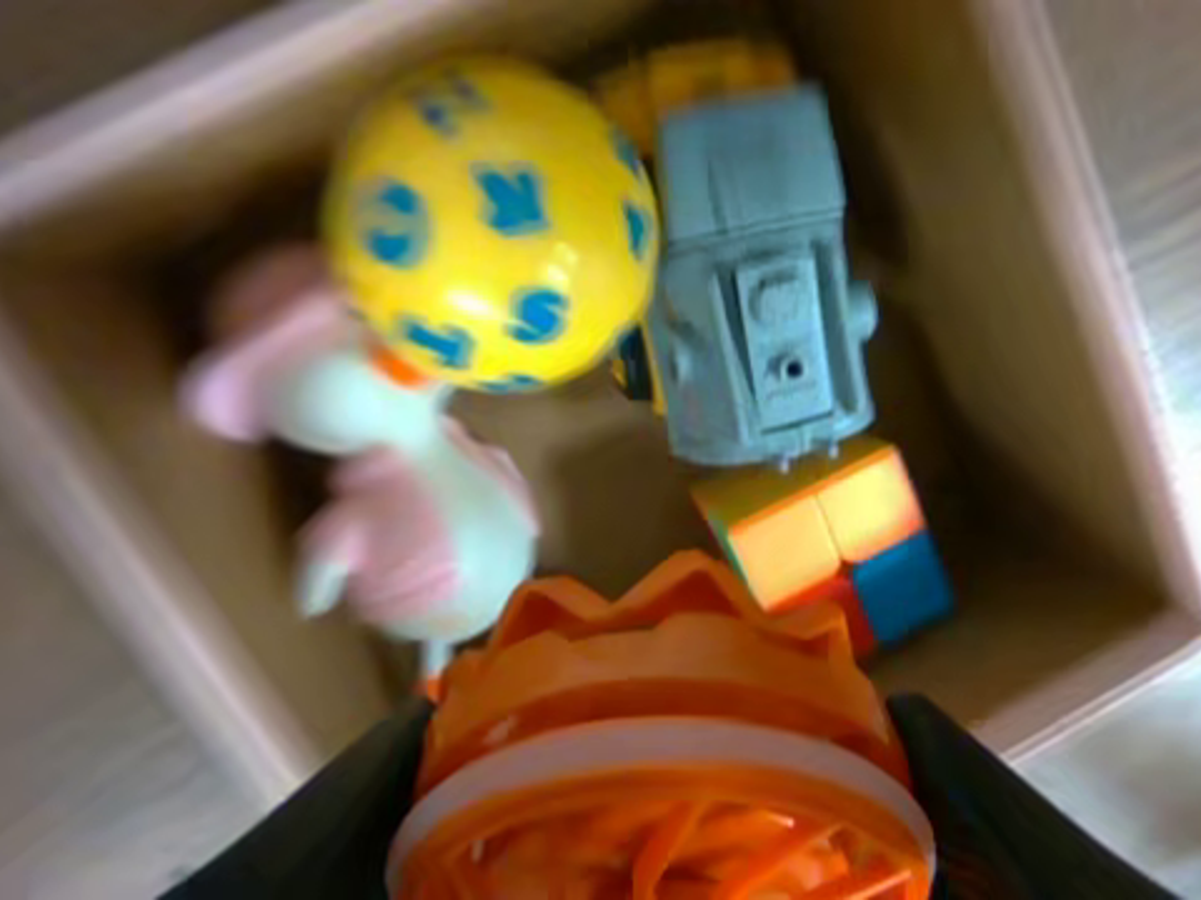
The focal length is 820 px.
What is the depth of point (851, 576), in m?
0.216
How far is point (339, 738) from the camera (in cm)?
17.5
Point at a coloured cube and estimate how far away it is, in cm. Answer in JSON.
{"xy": [899, 578], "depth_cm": 21.9}
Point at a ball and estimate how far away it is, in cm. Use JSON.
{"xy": [486, 201], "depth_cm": 14.1}
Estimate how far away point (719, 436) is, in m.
0.185
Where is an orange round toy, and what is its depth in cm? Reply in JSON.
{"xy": [664, 763], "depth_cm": 6.9}
